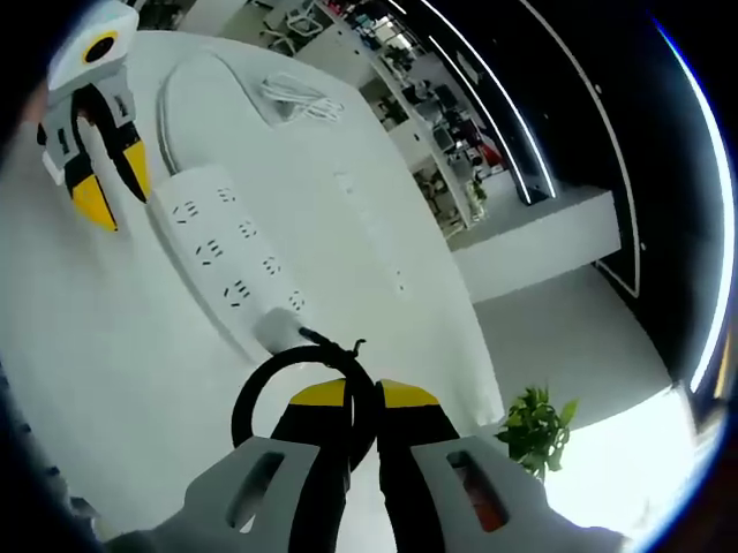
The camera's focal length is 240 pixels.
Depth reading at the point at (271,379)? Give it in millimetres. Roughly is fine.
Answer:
around 218 millimetres
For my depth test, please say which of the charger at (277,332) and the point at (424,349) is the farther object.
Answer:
the point at (424,349)
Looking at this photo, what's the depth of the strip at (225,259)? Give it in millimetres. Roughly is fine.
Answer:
around 218 millimetres
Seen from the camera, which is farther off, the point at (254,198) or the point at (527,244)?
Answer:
the point at (527,244)
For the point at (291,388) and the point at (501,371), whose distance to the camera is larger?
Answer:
the point at (501,371)
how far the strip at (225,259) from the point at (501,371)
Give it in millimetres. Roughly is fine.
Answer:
around 3213 millimetres
